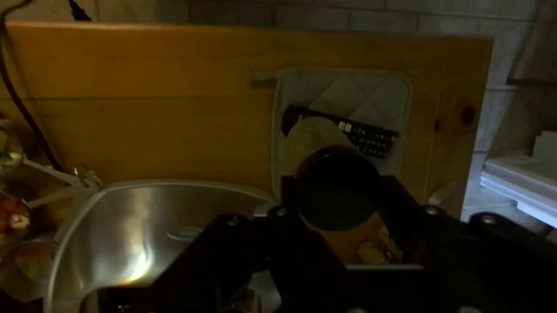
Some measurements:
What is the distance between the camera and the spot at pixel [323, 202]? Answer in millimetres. The camera is 160 millimetres from the spot at pixel [323, 202].
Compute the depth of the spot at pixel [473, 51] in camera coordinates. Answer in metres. The camera is 0.489 metres from the spot at pixel [473, 51].
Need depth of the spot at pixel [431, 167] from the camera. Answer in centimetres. It's 53.6 centimetres away.
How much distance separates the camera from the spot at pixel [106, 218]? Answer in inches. I'd say 15.0 inches.
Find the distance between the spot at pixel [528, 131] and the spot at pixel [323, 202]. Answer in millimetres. Roughly 1974 millimetres in a straight line.
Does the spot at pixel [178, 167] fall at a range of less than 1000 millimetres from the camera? yes
